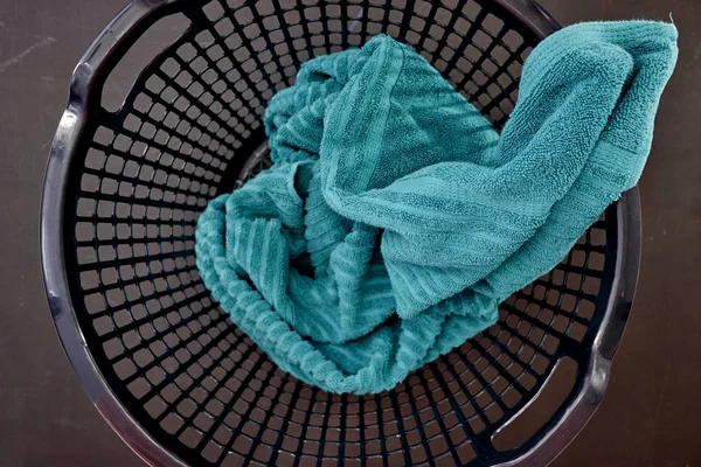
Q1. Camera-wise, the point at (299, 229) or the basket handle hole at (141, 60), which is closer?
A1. the point at (299, 229)

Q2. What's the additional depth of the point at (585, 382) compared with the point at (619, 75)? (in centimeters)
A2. 6.9 centimetres

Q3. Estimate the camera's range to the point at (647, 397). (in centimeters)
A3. 70.3 centimetres

